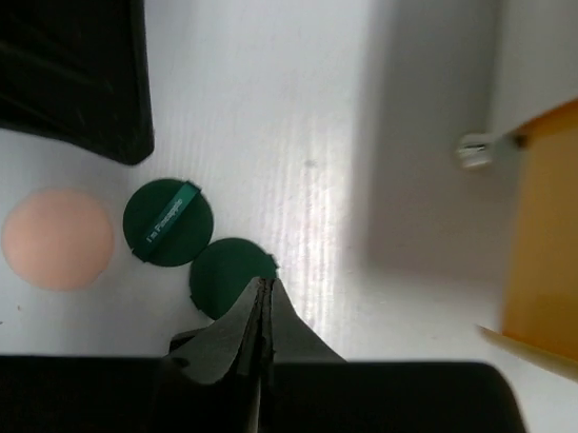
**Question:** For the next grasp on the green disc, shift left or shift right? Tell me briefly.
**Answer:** Left, judging by the image.

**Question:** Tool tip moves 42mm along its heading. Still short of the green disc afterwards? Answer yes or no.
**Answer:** Yes.

